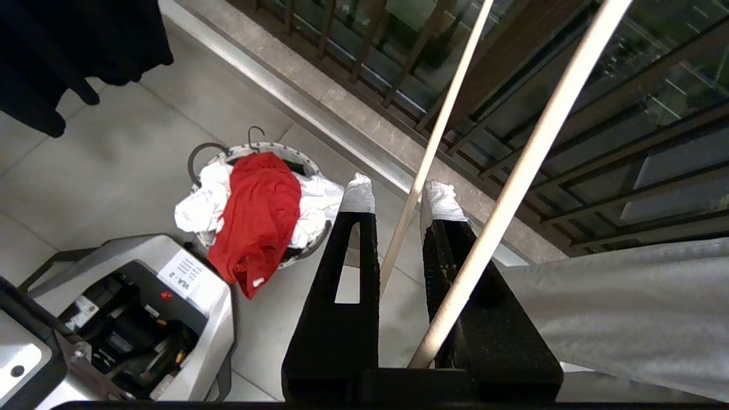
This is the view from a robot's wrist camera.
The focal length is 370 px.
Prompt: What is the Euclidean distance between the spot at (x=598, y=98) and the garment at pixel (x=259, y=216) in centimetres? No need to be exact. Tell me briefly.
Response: It's about 86 cm.

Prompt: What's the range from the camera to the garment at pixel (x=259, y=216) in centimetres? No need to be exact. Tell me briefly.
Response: Somewhere near 100 cm.

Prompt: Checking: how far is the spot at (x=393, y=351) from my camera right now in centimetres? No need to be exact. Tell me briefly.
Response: I'd say 143 cm.

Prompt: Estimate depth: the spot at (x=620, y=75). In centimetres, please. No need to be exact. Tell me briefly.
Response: The spot at (x=620, y=75) sits about 74 cm away.

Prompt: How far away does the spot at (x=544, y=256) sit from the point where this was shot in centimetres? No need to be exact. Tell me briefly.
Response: The spot at (x=544, y=256) sits about 130 cm away.

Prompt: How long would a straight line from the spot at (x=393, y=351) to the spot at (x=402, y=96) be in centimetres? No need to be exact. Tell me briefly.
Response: About 94 cm, straight-line.

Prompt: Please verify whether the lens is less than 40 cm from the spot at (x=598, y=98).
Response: No

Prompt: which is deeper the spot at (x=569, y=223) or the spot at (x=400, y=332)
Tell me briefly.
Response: Farther: the spot at (x=400, y=332)

